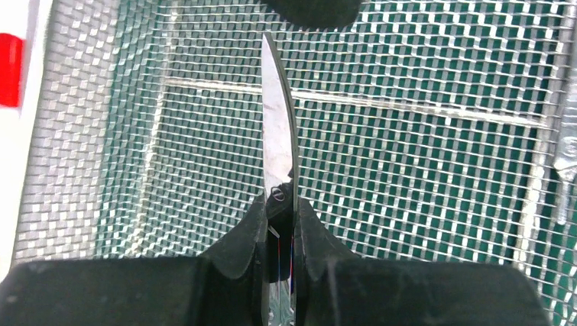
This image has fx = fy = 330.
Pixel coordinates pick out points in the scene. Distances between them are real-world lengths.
The spot at x=423, y=308 lies at a distance from the spot at x=166, y=117 of about 207 millimetres.
Comparing the spot at x=216, y=175 and the spot at x=363, y=66, the more distant object is the spot at x=216, y=175.
The segment joining the spot at x=277, y=197 and the spot at x=363, y=66 has a length of 92 millimetres.
